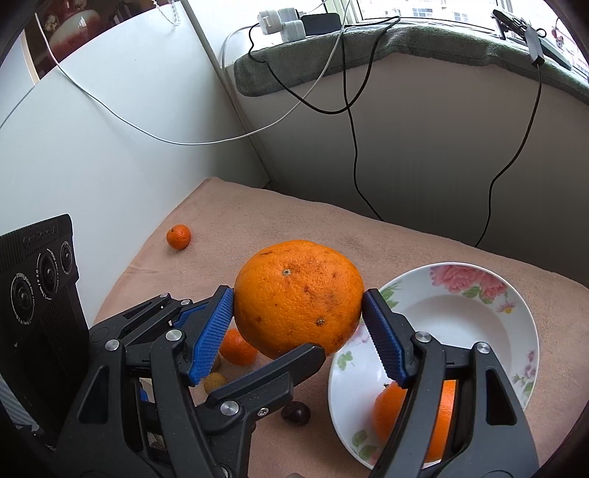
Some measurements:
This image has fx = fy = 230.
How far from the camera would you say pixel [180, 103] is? 33.4 cm.
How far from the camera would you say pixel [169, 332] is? 7.1 cm.
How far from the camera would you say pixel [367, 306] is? 10.4 cm.
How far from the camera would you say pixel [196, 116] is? 37.1 cm.
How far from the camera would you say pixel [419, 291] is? 16.3 cm.
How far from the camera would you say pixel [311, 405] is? 15.1 cm.
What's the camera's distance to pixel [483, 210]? 27.1 cm.
